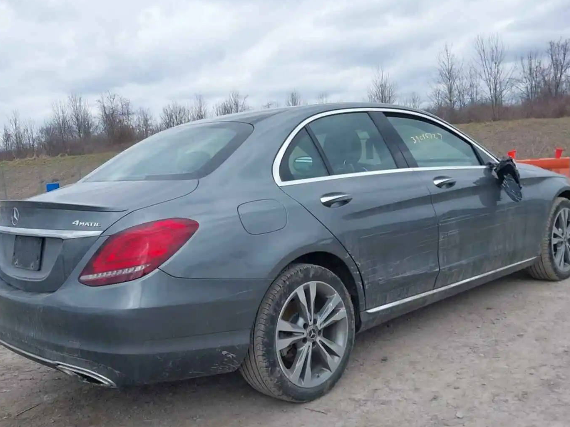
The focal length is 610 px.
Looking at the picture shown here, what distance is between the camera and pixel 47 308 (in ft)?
9.02

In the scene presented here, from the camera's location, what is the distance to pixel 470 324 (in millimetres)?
4289

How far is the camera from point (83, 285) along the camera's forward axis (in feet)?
8.78

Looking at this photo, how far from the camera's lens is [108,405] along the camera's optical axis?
128 inches

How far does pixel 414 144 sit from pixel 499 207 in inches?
33.7

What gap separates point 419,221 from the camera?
3.76 m

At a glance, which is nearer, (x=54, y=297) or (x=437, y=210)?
(x=54, y=297)

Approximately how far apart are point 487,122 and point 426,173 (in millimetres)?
31318

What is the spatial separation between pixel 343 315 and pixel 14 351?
1701 mm

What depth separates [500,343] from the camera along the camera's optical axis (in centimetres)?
389

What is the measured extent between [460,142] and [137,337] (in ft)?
9.74

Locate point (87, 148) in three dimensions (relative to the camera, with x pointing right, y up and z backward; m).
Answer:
(-16.65, 5.49, -51.00)

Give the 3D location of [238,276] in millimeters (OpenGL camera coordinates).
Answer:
(-214, -291, -2807)

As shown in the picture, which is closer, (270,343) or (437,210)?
(270,343)

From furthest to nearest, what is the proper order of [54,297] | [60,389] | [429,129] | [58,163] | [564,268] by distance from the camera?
[58,163] > [564,268] > [429,129] > [60,389] > [54,297]

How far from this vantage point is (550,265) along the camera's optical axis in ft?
16.9

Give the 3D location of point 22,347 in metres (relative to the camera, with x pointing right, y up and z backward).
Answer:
(-1.28, -0.66, -2.93)

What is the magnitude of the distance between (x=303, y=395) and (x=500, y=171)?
2449mm

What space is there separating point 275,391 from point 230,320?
1.55 ft

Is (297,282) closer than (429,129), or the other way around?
(297,282)

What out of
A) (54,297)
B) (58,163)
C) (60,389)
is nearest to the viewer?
(54,297)

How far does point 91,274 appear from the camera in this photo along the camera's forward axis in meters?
2.67

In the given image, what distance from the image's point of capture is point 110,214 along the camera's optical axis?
273 cm
